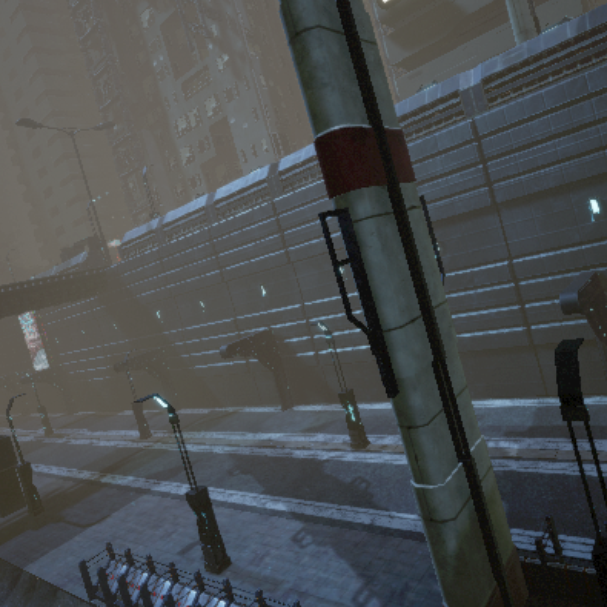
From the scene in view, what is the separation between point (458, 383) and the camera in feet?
32.4

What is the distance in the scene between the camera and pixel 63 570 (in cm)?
1883

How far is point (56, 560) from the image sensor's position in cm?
1988

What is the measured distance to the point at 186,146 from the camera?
5305 centimetres

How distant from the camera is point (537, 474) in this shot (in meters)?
14.9

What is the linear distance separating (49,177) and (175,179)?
29863 millimetres

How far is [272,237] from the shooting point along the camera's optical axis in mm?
27894

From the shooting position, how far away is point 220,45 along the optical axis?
46136 millimetres

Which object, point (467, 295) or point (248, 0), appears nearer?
point (467, 295)

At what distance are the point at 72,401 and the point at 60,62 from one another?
164 feet

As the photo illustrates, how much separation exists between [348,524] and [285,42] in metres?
47.0

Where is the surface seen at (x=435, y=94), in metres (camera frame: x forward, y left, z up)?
(20.30, -5.78, 9.11)

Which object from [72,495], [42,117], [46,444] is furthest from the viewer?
[42,117]

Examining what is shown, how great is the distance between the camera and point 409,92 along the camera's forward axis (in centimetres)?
3223

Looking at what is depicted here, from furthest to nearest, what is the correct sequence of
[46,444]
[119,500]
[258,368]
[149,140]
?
[149,140], [46,444], [258,368], [119,500]

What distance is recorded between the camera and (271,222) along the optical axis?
27.7 meters

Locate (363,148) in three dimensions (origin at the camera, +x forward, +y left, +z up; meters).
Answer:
(8.53, -1.09, 2.79)

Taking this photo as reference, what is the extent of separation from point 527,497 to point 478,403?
7970 millimetres

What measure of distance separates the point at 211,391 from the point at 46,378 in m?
22.4

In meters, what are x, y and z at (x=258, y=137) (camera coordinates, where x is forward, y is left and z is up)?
(45.85, 4.03, 15.76)

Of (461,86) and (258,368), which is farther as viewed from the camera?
(258,368)

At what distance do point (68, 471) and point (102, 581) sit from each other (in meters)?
18.1
